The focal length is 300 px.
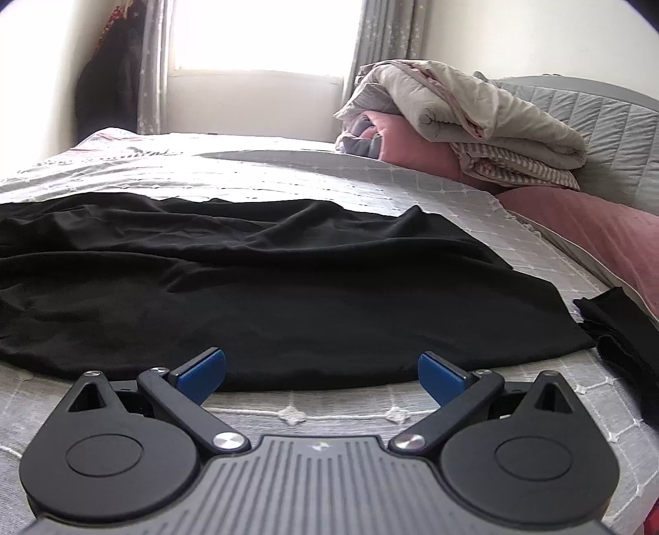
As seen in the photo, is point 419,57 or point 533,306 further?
point 419,57

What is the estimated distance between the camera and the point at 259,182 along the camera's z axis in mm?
611

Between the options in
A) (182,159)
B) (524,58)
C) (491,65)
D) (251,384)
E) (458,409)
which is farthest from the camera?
(491,65)

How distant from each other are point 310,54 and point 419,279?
249.7cm

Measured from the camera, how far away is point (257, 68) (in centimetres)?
196.9

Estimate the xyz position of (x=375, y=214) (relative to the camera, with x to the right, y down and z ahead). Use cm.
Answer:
(10.3, -11.8, 53.2)

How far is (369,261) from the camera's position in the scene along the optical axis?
34.3cm

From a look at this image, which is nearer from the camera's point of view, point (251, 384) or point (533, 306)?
point (251, 384)

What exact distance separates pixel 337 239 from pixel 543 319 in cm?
28.6

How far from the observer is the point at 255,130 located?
86.11 inches

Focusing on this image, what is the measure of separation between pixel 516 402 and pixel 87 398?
132mm

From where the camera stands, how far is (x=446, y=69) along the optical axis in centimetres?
68.6

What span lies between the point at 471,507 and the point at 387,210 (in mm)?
568

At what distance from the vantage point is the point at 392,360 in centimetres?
22.6

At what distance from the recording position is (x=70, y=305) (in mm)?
216

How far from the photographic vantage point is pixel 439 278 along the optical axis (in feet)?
1.147

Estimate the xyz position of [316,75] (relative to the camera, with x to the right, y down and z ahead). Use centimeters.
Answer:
(-0.7, -161.8, 202.8)

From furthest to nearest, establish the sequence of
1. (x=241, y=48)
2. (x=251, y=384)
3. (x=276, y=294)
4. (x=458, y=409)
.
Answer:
(x=241, y=48)
(x=276, y=294)
(x=251, y=384)
(x=458, y=409)

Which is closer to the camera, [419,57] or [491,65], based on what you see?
[491,65]

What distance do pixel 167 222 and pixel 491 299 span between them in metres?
0.426

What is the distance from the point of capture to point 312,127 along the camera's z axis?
2239 millimetres

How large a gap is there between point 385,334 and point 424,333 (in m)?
0.039

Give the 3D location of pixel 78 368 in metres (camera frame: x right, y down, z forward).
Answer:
(-0.173, 0.064, 0.164)
